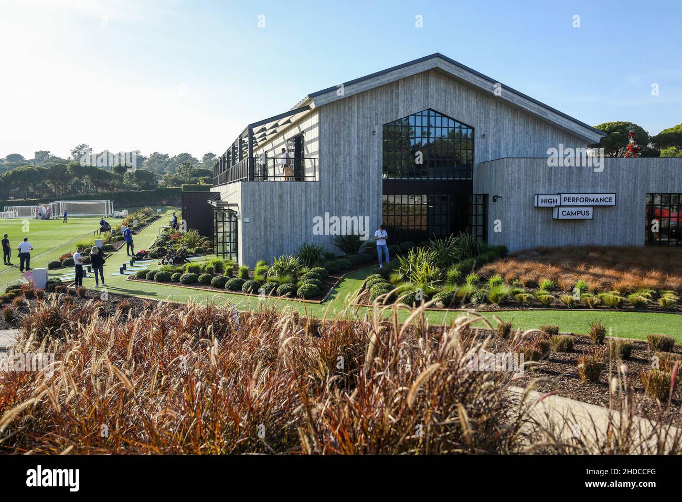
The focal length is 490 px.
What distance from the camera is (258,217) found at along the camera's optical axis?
1955cm

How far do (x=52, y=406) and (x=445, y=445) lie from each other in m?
3.35

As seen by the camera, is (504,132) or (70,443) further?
(504,132)

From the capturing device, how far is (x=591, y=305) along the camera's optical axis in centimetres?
1186

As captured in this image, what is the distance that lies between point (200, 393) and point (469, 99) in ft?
69.7

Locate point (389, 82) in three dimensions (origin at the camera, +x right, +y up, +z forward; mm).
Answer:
(2081, 7234, 21141)

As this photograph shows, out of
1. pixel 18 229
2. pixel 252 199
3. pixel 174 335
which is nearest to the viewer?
pixel 174 335

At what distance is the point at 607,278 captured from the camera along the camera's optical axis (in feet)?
45.1

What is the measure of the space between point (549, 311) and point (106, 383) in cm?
1020

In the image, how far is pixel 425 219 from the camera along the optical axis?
2294cm

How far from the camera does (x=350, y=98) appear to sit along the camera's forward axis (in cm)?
2119

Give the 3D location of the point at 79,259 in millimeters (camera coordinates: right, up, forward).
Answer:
(-8887, -276, 16750)

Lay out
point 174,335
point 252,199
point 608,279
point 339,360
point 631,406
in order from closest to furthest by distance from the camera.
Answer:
point 631,406 < point 339,360 < point 174,335 < point 608,279 < point 252,199

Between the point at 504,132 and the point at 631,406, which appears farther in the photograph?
the point at 504,132

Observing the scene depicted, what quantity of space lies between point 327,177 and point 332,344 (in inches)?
628

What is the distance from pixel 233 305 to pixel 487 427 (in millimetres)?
6026

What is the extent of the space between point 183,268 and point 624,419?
57.1 ft

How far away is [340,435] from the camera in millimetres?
3510

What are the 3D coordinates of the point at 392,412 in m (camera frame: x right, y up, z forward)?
(0.37, -1.16, 3.53)

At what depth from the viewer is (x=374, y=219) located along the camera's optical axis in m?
21.9

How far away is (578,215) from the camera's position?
19.6 meters

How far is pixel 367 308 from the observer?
5.12 m
